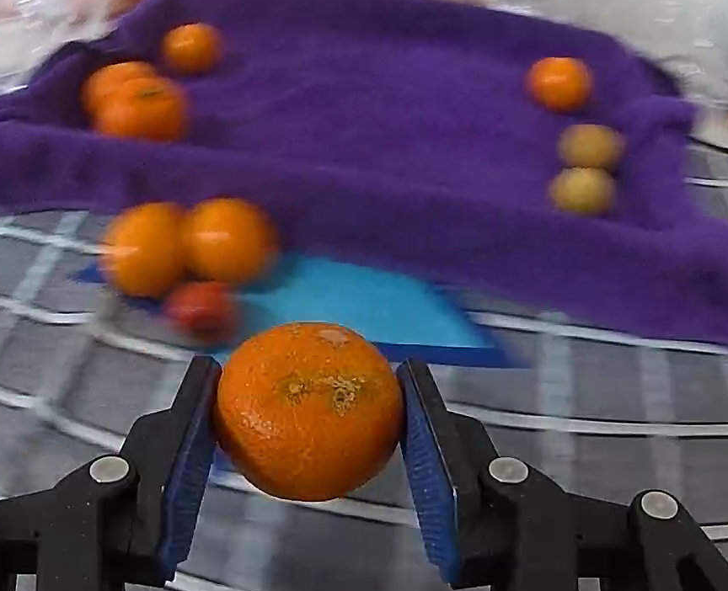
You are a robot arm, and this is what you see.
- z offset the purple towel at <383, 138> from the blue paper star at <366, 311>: 5.9 centimeters
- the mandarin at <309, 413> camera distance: 9.6 centimeters
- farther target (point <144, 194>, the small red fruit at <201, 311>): point <144, 194>
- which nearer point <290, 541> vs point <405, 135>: point <290, 541>
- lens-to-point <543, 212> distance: 17.2 centimeters
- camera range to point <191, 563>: 12.7 centimeters
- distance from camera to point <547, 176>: 23.6 centimeters
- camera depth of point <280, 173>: 18.0 centimeters
